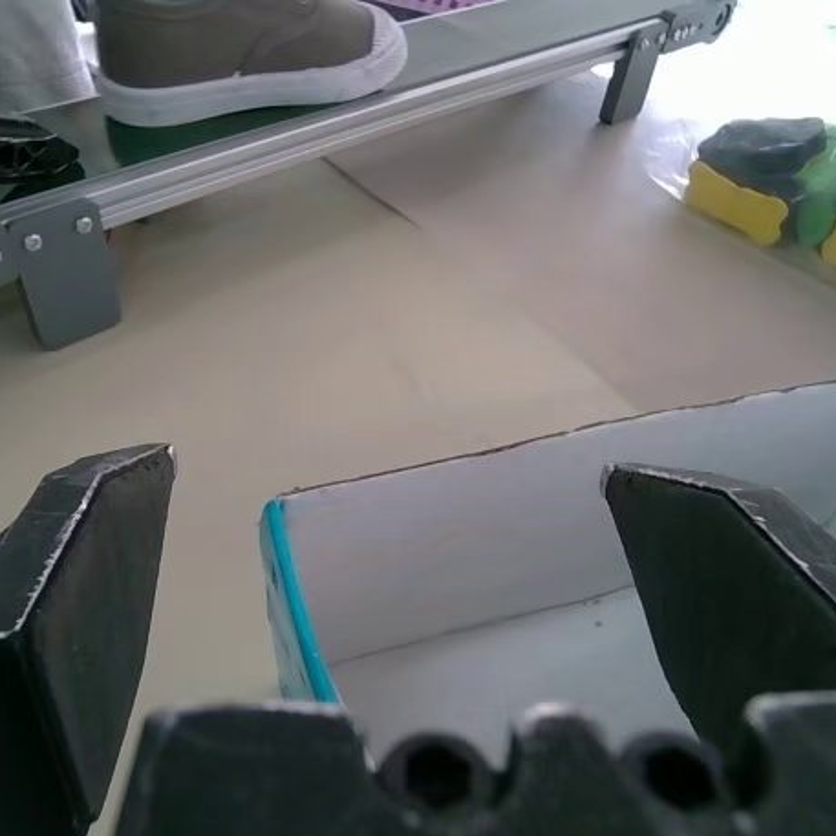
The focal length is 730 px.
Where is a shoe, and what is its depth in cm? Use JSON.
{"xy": [185, 63], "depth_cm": 35.0}
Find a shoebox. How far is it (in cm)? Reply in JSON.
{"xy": [449, 595], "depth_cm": 21.8}
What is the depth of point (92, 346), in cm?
34.8
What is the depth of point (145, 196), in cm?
33.1
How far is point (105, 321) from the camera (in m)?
0.351
